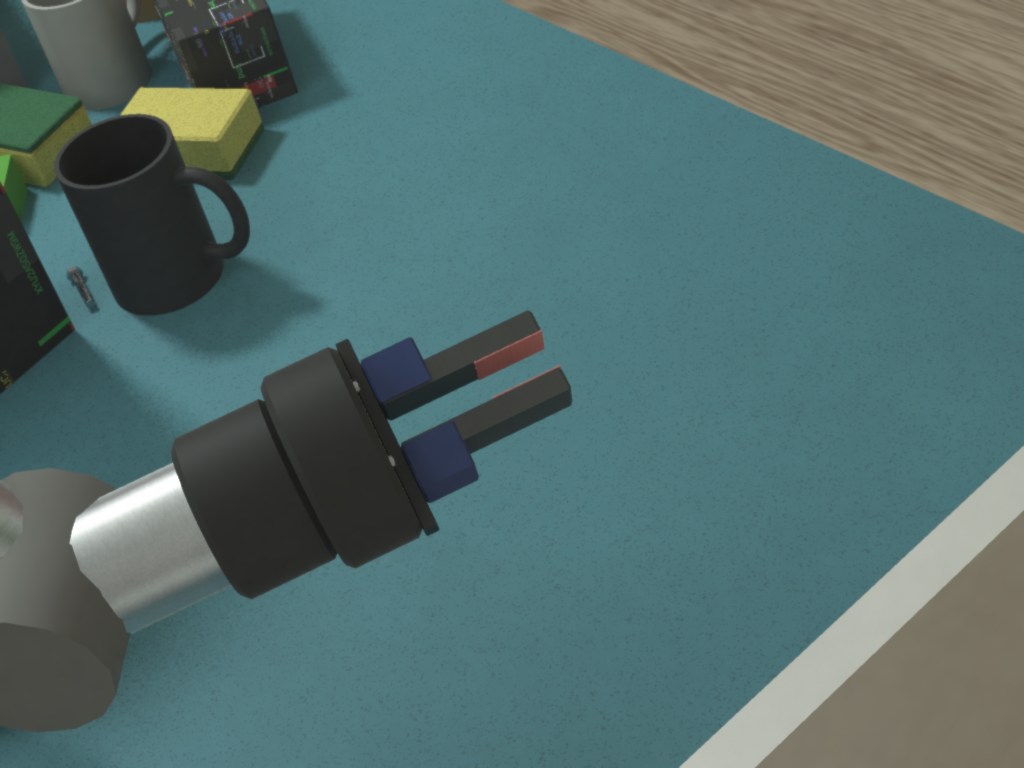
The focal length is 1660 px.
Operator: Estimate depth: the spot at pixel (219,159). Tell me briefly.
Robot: Close to 1.101 m.
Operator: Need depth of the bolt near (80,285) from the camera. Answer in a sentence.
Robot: I'd say 1.049 m.
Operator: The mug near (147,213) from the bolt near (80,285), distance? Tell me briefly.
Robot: About 0.101 m.
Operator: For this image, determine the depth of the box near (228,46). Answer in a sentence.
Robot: Its depth is about 1.131 m.
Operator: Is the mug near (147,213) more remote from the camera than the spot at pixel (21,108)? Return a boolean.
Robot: False
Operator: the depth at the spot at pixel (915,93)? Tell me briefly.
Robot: Roughly 2.244 m from the viewpoint.
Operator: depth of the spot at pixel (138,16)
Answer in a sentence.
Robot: I'd estimate 1.248 m.
